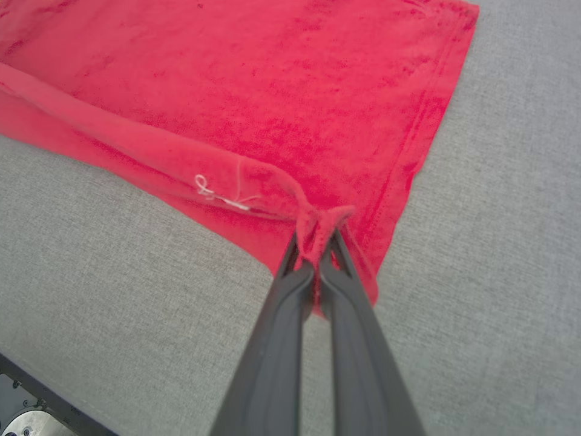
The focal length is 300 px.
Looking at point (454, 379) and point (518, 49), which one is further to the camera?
point (518, 49)

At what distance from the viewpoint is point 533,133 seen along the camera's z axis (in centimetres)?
18.9

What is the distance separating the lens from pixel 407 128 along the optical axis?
0.194 m

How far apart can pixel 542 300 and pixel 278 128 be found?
195 millimetres

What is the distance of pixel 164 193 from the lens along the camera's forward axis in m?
0.202

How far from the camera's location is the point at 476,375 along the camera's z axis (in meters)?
0.156

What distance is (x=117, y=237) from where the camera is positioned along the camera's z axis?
203 mm

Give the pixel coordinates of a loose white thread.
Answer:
[211,194]

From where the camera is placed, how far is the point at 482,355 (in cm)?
15.8

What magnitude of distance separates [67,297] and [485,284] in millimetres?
262

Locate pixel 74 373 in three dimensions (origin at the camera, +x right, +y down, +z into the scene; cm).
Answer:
(-13.7, 9.8, 19.4)

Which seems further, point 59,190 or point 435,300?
point 59,190

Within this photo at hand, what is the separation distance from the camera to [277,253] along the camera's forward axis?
0.180 m

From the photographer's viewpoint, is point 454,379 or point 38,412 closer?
point 454,379

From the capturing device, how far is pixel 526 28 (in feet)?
0.727

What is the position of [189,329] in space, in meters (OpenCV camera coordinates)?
(-0.061, 0.067, 0.183)

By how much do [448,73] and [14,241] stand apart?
0.332 m

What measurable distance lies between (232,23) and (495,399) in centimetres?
31.4
